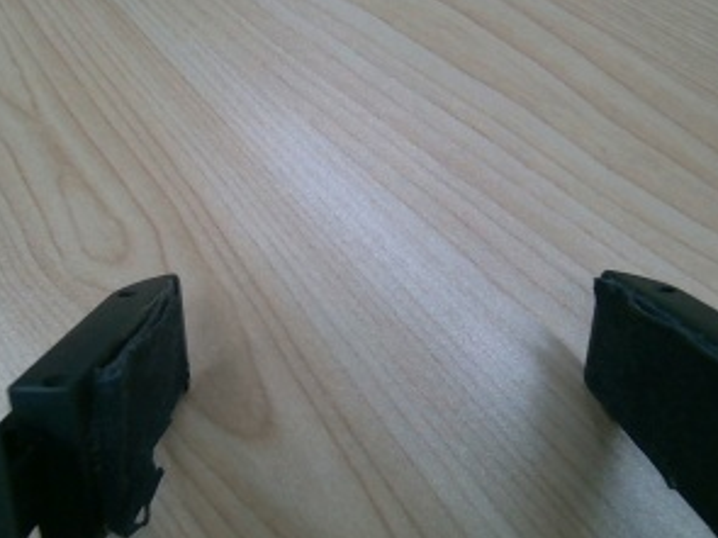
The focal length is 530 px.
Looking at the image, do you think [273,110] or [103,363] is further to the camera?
[273,110]

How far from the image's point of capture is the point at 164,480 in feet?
0.304

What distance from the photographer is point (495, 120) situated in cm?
13.7

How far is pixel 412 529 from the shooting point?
91 millimetres

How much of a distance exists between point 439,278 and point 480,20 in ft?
0.290

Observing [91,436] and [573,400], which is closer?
[91,436]

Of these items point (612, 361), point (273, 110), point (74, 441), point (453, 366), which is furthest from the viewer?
point (273, 110)

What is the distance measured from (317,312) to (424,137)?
0.179 ft

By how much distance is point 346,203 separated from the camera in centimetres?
12.3

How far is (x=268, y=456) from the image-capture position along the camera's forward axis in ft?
0.314

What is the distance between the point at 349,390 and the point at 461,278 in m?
0.034

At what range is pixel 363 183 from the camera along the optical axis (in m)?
0.126

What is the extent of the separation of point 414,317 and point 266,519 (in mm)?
47

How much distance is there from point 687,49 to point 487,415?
0.125 metres

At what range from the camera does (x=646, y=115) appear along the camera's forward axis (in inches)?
5.50

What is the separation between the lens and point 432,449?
0.097m

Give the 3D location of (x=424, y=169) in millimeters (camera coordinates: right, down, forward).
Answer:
(16, -24, 129)

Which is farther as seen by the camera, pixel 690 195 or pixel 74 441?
pixel 690 195

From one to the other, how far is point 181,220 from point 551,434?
89 millimetres

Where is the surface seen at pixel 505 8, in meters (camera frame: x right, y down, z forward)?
(0.044, -0.079, 0.160)

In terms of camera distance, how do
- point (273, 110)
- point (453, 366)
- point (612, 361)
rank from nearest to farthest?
point (612, 361) < point (453, 366) < point (273, 110)

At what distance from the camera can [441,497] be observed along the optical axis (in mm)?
93

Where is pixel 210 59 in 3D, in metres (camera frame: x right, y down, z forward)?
(-0.041, -0.058, 0.145)
